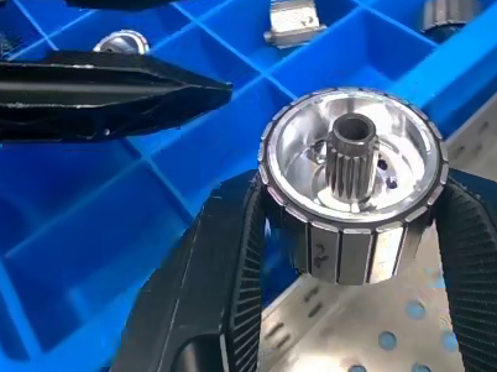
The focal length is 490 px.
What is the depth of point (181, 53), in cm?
23.3
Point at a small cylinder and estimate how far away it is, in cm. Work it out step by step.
Pixel: (352, 141)
Opposite edges: (349, 202), (353, 114)
Size in pixels = √((353 - 349)² + (202 - 114)²) = 88 px
Actual size ≈ 1.6 cm
Depth = focal length · actual size / size in pixels = 490 · 1.6 / 88 = 8.9 cm
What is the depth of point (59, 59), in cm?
12.6
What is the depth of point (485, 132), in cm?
19.2
